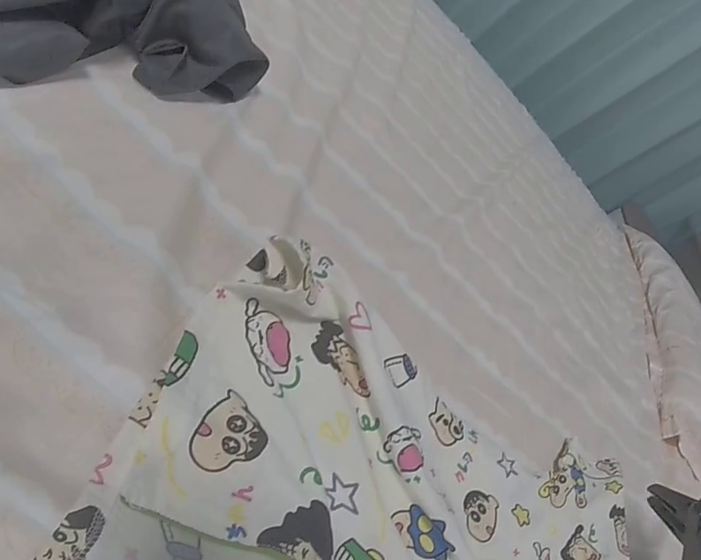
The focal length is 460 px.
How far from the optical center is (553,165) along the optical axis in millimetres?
1002

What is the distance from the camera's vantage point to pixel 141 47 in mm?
341

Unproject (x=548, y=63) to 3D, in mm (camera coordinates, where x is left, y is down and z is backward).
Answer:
(-574, -681, -1270)

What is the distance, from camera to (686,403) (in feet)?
2.232

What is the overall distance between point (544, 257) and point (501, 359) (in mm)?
283

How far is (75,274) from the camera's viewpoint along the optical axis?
24.7cm

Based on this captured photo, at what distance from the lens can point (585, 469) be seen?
45.5cm

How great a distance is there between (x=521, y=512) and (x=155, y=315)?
334mm

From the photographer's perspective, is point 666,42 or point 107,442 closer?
point 107,442

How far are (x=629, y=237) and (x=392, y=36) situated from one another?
0.874 m

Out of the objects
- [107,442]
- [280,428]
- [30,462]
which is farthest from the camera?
[280,428]

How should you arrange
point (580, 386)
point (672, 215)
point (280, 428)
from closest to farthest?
point (280, 428)
point (580, 386)
point (672, 215)

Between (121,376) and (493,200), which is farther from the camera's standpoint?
(493,200)

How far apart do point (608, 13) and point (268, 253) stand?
4.420ft

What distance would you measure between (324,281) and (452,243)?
21.9 cm

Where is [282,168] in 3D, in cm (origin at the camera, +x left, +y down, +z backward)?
(5.9, -9.6, -39.7)

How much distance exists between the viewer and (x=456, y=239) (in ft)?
1.713

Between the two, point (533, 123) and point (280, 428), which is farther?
point (533, 123)

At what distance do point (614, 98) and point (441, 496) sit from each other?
140.7 centimetres

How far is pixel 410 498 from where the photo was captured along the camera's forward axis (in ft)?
0.971

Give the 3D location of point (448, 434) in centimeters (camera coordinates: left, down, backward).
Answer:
(-7.9, 12.7, -35.6)

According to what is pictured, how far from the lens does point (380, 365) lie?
1.085 ft

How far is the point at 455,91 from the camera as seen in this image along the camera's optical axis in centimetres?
78.5
